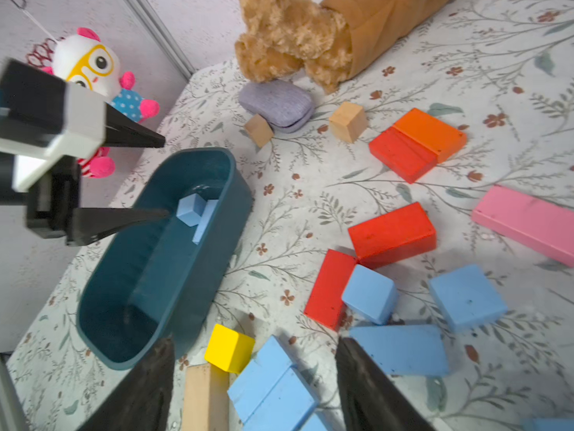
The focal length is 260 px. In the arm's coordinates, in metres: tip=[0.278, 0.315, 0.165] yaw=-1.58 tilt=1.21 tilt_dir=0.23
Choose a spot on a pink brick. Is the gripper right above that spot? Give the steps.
Pink brick: at (538, 224)
Going straight down, the gripper lands at: (360, 394)
Offset right in the image ≈ 0.142 m
Offset up in the image ≈ 0.083 m
Image right, in the arm's axes = (cos(yaw), sin(yaw)) = (cos(-1.58), sin(-1.58)) = (-0.009, -1.000)
Image up, in the arm's axes = (-sin(yaw), cos(yaw)) = (1.000, -0.009)
Move = offset right × image right + offset up × image up = 0.142 × (-0.009, -1.000) + 0.083 × (1.000, -0.009) = (0.082, -0.143) m
Goal = tip + move = (0.278, 0.315) + (0.082, -0.143) = (0.360, 0.172) m
Distance to move = √(0.082² + (-0.143)²) = 0.165 m
Lined up (within 0.02 m)? 0.165 ≥ 0.02, so no
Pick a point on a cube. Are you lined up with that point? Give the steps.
Cube: at (190, 214)
Going straight down, the gripper lands at: (360, 394)
Offset right in the image ≈ -0.172 m
Offset up in the image ≈ 0.193 m
Image right, in the arm's axes = (cos(yaw), sin(yaw)) = (cos(-1.58), sin(-1.58)) = (-0.009, -1.000)
Image up, in the arm's axes = (-sin(yaw), cos(yaw)) = (1.000, -0.009)
Move = offset right × image right + offset up × image up = -0.172 × (-0.009, -1.000) + 0.193 × (1.000, -0.009) = (0.195, 0.170) m
Goal = tip + move = (0.278, 0.315) + (0.195, 0.170) = (0.473, 0.485) m
Distance to move = √(0.195² + 0.170²) = 0.259 m
Lined up (within 0.02 m)? 0.259 ≥ 0.02, so no
